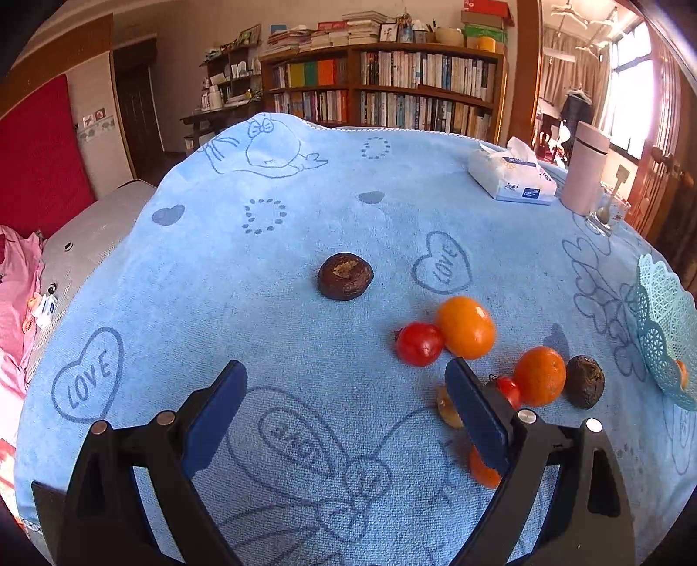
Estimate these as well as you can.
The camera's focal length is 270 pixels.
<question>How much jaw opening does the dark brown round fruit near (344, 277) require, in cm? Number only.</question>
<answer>3.7</answer>
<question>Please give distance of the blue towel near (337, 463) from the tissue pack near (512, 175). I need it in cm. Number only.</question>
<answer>38.2</answer>
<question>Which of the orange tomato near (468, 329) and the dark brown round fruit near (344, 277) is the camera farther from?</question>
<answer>dark brown round fruit</answer>
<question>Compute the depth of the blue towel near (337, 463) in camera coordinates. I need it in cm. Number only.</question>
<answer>12.2</answer>
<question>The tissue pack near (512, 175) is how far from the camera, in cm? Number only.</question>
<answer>29.5</answer>
